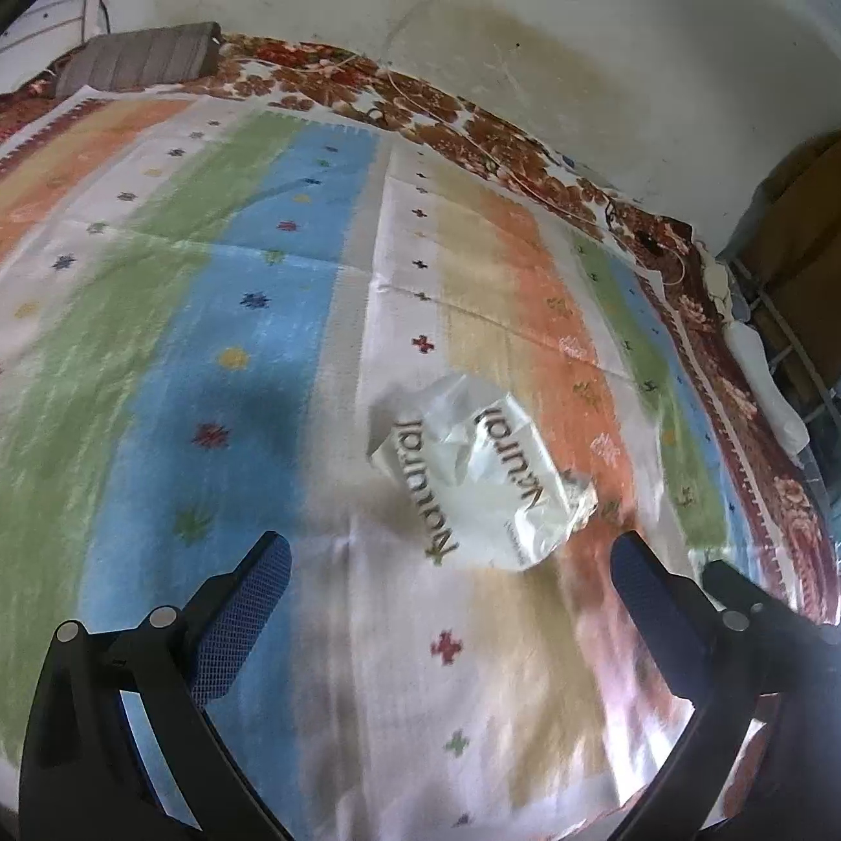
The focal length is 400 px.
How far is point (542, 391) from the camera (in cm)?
37.3
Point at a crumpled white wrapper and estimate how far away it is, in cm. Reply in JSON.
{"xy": [482, 479], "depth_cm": 22.0}
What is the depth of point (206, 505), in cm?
18.3
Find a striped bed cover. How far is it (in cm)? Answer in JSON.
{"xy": [184, 361], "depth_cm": 21.7}
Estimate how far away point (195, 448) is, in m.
0.195
